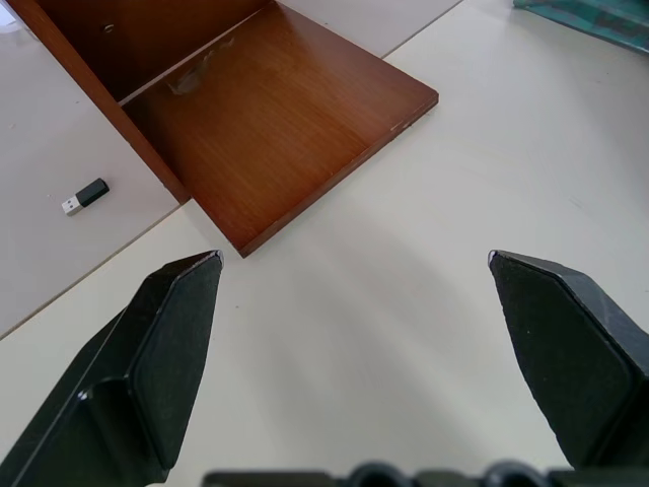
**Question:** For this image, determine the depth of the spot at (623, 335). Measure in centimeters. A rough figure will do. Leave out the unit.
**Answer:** 6

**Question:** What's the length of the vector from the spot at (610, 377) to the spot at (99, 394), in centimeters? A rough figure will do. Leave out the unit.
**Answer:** 8

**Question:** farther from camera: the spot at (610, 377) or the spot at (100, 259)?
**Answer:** spot at (100, 259)

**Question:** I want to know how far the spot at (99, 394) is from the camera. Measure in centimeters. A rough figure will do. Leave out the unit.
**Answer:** 6

